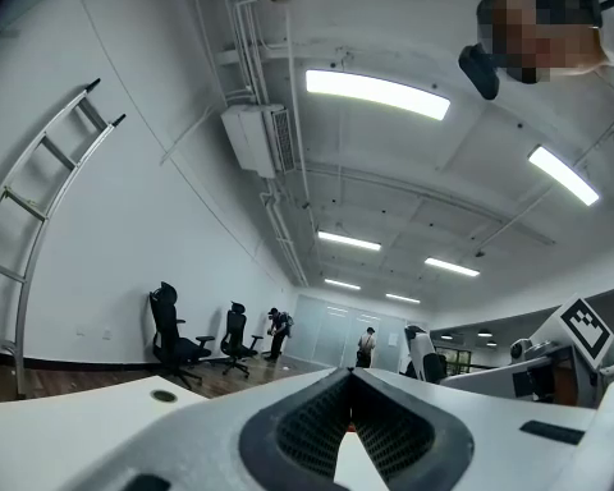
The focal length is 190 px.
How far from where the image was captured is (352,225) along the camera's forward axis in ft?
14.642

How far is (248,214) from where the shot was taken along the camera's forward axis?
3.769 meters

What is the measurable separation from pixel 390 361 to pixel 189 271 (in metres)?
5.627

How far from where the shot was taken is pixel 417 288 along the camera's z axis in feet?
18.642

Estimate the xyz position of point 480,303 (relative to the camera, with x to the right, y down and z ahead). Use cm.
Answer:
(478.1, 151.8, 386.3)

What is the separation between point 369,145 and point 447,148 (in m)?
1.051

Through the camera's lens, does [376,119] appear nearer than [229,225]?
Yes

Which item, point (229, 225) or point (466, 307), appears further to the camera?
point (466, 307)

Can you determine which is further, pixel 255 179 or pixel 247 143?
pixel 255 179

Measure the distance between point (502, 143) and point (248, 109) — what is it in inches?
121.06

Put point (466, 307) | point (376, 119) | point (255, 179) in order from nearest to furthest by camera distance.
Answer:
point (376, 119) → point (255, 179) → point (466, 307)

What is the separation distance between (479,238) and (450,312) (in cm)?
322.6

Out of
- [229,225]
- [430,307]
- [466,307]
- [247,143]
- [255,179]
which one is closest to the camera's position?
[247,143]

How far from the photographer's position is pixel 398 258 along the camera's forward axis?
5.066m

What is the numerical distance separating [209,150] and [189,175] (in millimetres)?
438

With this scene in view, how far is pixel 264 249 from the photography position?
4.590 m

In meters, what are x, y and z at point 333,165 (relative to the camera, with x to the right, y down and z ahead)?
(0.386, -1.294, 3.040)

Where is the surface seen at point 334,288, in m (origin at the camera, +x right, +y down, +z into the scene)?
(0.873, 1.392, 6.138)

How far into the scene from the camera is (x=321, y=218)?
15.133 feet

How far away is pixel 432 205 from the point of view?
9.840ft

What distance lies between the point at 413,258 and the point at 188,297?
5.141m

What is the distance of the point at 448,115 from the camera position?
168.0 centimetres

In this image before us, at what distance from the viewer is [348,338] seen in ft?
17.594
